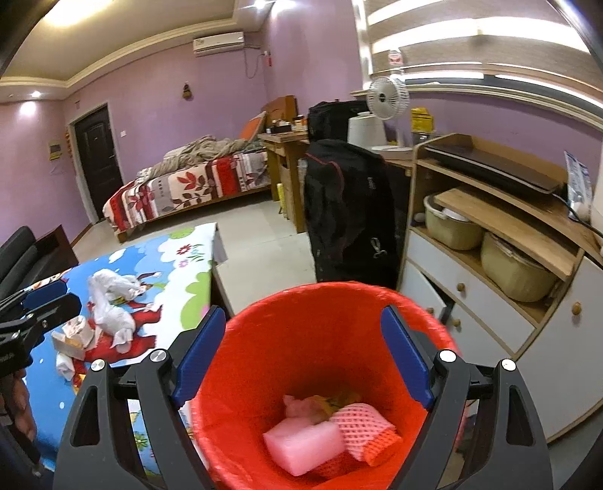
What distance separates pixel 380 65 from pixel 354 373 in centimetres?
134.4

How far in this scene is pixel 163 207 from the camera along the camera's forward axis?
2.01 metres

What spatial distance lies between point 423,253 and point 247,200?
2171 mm

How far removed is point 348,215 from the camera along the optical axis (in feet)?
2.33

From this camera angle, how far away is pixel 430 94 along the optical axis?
2.196 feet

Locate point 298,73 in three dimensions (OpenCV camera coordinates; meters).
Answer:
(-0.050, -1.672, 1.752)

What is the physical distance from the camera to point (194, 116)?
2864 millimetres

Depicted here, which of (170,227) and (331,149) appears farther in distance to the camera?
(170,227)

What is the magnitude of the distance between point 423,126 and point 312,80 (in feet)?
4.21

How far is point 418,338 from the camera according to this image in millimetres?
82

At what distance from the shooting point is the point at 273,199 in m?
2.37

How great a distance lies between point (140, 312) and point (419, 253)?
2.343ft

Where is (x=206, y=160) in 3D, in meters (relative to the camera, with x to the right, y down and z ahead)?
(-1.199, -1.091, 2.542)

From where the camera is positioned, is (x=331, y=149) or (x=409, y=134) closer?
(x=331, y=149)

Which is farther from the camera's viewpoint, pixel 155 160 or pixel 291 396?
pixel 155 160

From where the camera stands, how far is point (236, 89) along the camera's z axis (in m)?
2.87

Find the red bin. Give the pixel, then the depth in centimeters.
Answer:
[241,376], 24.4 centimeters

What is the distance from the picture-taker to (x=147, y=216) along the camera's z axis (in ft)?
6.52
